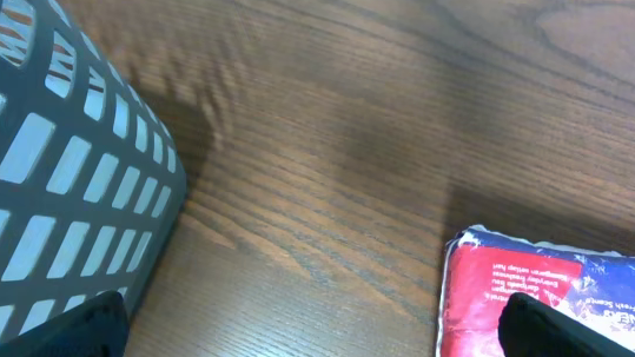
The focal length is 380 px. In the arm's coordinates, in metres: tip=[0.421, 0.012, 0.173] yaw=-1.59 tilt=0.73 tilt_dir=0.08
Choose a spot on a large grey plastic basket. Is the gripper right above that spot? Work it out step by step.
Large grey plastic basket: pixel (59, 179)
Where the gripper would land: (332, 295)
Gap right in the image ≈ -0.104 m
Gap up in the image ≈ 0.046 m
Image right, in the arm's axes = (cos(yaw), sin(yaw)) = (cos(-1.59), sin(-1.59)) = (-0.019, -1.000)
Image up, in the arm's axes = (-sin(yaw), cos(yaw)) = (1.000, -0.019)
Move = gap right × image right + gap up × image up = -0.104 × (-0.019, -1.000) + 0.046 × (1.000, -0.019) = (0.048, 0.103) m
Goal = tip + move = (0.421, 0.012) + (0.048, 0.103) = (0.469, 0.115) m
Distance to move = √(0.048² + 0.103²) = 0.114 m
Lined up (within 0.02 m)? 0.114 ≥ 0.02, so no
